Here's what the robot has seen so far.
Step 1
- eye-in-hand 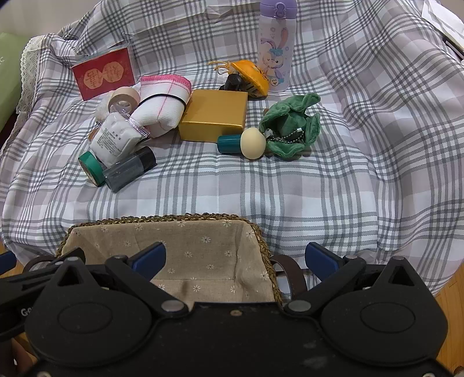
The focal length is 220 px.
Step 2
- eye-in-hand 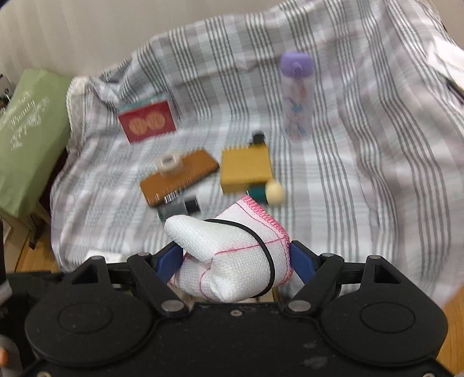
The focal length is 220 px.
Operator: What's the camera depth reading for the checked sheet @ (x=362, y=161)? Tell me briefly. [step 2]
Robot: The camera is 34 cm from the checked sheet @ (x=362, y=161).
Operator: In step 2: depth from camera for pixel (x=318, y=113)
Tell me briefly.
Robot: 45 cm.
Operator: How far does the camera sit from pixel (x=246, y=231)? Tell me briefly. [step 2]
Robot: Estimated at 12 cm.
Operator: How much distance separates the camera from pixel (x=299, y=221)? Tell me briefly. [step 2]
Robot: Maybe 31 cm.
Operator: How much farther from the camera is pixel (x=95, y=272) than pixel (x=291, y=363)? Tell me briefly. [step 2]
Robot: 4 cm farther.
